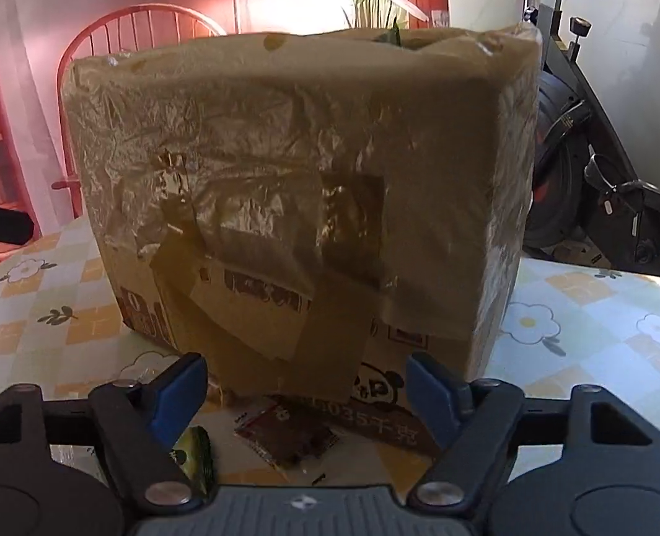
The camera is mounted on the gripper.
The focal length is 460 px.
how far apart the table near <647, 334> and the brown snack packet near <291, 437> Estimated: 11.7 inches.
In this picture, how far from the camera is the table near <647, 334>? That's 12.6 inches.
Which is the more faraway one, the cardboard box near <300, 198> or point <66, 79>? Farther: point <66, 79>
